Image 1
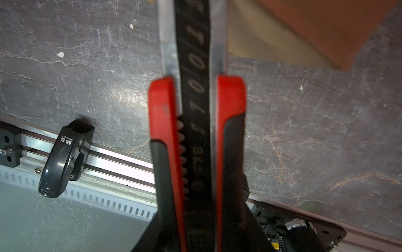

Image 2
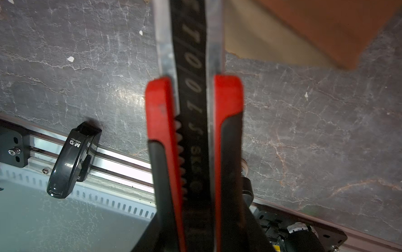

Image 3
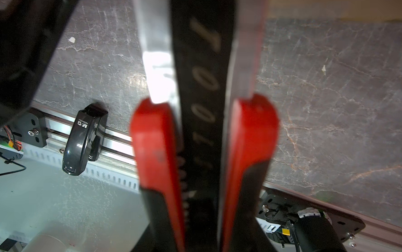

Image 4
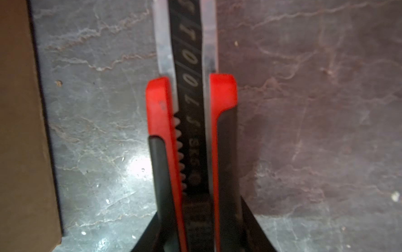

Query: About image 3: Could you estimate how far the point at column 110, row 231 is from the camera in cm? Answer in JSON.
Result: {"answer_cm": 40.4}
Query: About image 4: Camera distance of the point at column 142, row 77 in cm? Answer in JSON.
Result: {"answer_cm": 8.1}
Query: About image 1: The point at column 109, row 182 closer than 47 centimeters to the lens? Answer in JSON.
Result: {"answer": true}
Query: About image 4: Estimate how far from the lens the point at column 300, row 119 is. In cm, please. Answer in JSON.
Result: {"answer_cm": 8.1}
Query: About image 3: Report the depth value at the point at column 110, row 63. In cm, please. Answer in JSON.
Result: {"answer_cm": 20.6}
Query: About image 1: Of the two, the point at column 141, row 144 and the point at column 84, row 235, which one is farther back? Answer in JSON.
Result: {"answer": "point at column 84, row 235"}
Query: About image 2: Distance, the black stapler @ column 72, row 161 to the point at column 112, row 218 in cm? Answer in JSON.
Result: {"answer_cm": 16.3}
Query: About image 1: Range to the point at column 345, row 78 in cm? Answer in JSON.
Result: {"answer_cm": 20.5}
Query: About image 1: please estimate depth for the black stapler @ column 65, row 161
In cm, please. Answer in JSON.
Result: {"answer_cm": 20.9}
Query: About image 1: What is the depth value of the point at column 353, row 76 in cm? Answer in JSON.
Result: {"answer_cm": 20.4}
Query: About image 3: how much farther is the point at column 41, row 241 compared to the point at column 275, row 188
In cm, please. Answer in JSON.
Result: {"answer_cm": 14.7}
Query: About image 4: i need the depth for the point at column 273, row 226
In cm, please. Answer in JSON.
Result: {"answer_cm": 10.2}
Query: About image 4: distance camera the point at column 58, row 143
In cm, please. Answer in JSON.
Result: {"answer_cm": 9.6}
